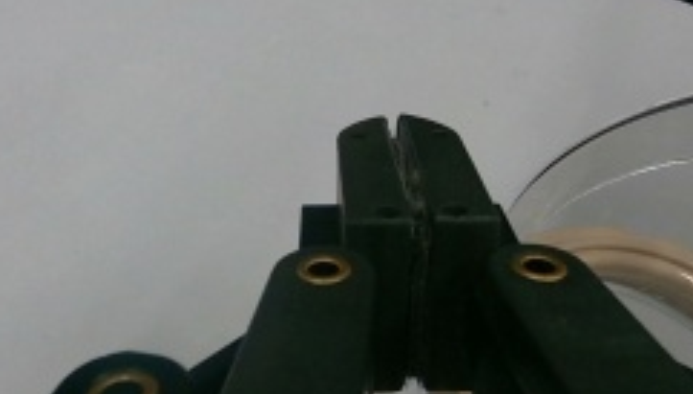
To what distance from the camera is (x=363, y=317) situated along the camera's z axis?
7.0cm

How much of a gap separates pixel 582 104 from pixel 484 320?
27.4cm

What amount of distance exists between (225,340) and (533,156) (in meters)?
0.167

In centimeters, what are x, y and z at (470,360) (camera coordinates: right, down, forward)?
(1.7, 2.3, 8.7)

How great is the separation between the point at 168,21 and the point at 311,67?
0.074 metres

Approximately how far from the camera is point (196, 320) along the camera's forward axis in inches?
8.03

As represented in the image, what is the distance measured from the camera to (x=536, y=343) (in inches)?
2.58

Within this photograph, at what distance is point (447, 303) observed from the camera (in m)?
0.086

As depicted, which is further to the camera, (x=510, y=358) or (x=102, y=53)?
(x=102, y=53)

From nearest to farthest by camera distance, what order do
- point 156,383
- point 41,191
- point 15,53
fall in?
point 156,383
point 41,191
point 15,53

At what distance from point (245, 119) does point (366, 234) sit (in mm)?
193

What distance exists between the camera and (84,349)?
7.51 inches

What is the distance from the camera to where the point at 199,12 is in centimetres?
31.3

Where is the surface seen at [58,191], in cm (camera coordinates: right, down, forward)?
(-10.4, -0.2, 22.6)

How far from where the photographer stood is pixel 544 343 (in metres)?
0.065

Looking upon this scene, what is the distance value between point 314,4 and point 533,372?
0.988 ft

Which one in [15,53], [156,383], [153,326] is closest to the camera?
[156,383]

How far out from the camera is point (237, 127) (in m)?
0.264

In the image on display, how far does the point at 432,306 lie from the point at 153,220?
6.36 inches

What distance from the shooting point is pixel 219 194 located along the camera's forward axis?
240 millimetres

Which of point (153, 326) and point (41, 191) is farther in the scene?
point (41, 191)

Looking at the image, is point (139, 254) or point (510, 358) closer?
point (510, 358)

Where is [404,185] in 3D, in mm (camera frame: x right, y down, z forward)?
(9, -2, 97)
